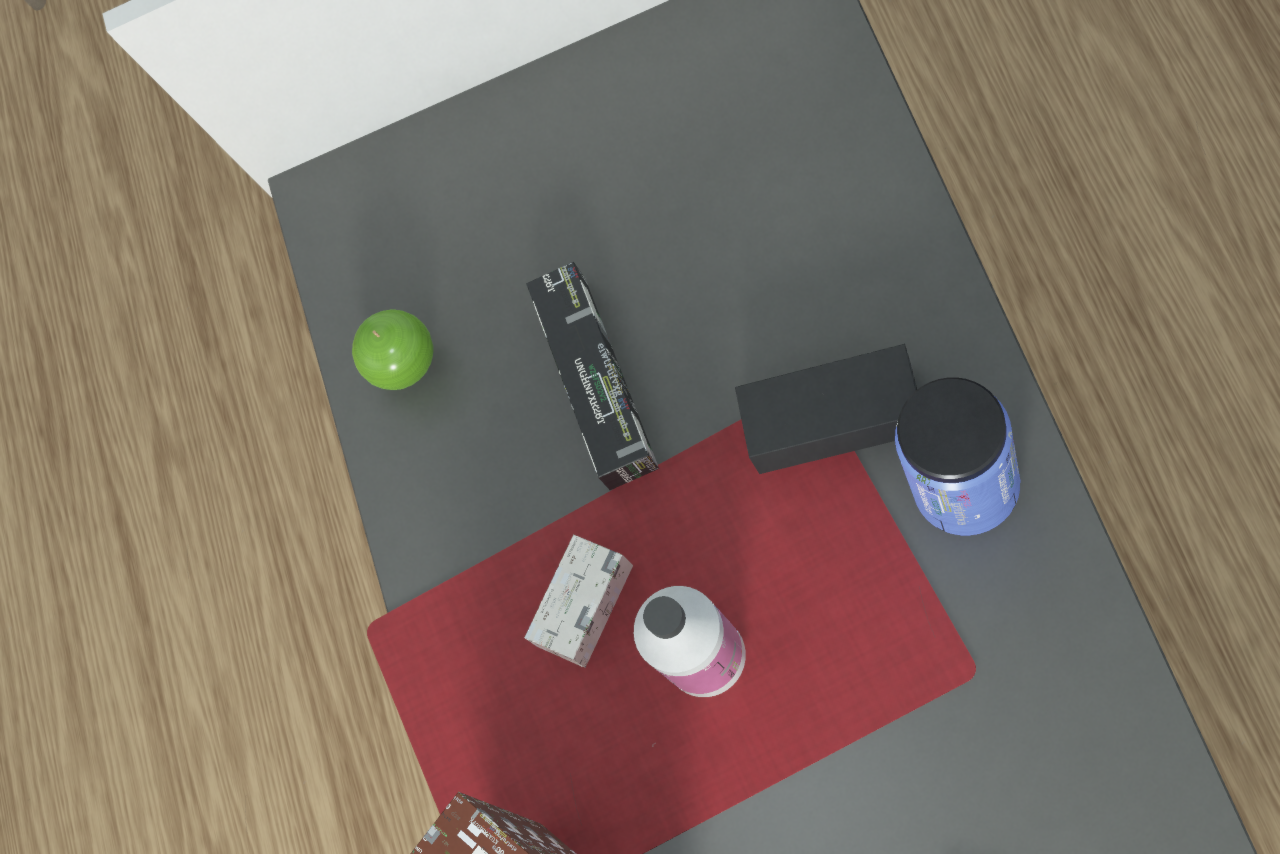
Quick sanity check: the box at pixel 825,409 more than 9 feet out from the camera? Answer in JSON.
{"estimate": false}
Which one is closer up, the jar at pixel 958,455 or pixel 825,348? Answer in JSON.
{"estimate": "jar at pixel 958,455"}
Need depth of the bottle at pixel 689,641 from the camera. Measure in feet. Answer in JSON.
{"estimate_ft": 4.3}
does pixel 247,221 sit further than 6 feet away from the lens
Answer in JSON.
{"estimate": true}
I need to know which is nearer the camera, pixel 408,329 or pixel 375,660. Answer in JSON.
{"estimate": "pixel 408,329"}
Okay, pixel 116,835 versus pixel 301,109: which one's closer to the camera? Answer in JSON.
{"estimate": "pixel 301,109"}
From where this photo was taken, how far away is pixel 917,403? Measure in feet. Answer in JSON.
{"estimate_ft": 4.3}
